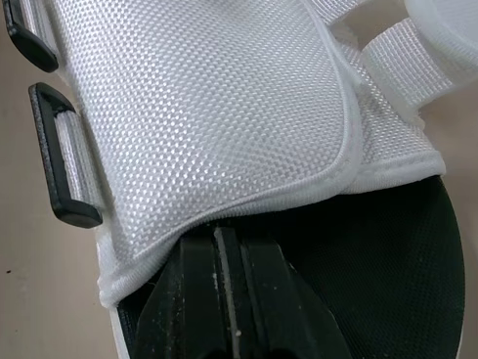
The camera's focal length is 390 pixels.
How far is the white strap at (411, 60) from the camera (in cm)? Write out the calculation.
True span ≈ 2.7 cm
Edge pixels: (387, 30), (440, 96)
Span in the image = sqrt((440 - 387)^2 + (96 - 30)^2) = 85 px
Depth = focal length * true span / span in the image = 390 * 2.7 / 85 = 12.4 cm
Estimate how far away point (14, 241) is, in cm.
17.4
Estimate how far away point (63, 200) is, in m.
0.08
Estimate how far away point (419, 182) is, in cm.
12.3
